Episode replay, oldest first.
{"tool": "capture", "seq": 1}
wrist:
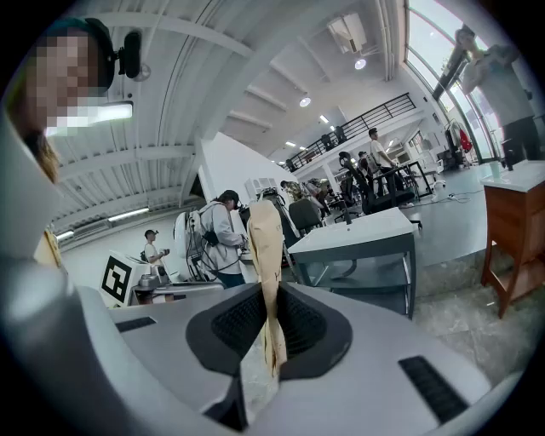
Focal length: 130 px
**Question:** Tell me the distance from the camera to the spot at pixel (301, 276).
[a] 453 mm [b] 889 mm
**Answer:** [b] 889 mm

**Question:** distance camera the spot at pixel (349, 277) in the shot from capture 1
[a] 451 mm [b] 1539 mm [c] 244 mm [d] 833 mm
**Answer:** [d] 833 mm

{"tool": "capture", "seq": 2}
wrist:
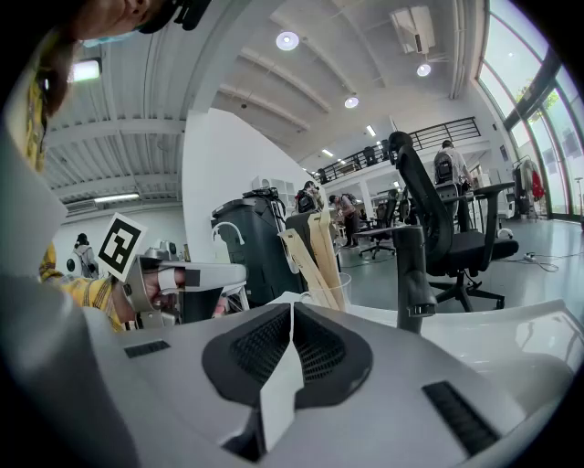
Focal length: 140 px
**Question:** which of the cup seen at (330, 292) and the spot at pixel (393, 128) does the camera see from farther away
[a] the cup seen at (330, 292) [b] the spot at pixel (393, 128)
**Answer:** [b] the spot at pixel (393, 128)

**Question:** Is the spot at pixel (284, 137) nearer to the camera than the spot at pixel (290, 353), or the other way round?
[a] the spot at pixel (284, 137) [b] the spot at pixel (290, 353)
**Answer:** [b] the spot at pixel (290, 353)

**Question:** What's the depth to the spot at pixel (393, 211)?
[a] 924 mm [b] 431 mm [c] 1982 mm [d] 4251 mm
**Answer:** [c] 1982 mm

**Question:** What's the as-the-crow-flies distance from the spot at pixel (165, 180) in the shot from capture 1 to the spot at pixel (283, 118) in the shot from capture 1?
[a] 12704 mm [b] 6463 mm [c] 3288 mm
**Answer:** [b] 6463 mm

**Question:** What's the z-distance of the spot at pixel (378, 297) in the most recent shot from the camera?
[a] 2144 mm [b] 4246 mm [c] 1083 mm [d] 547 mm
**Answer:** [c] 1083 mm

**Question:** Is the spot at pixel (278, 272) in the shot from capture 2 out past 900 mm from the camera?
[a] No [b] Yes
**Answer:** [b] Yes

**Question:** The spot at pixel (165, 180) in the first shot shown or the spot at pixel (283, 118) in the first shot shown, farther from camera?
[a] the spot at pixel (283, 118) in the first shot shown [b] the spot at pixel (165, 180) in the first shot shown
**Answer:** [a] the spot at pixel (283, 118) in the first shot shown

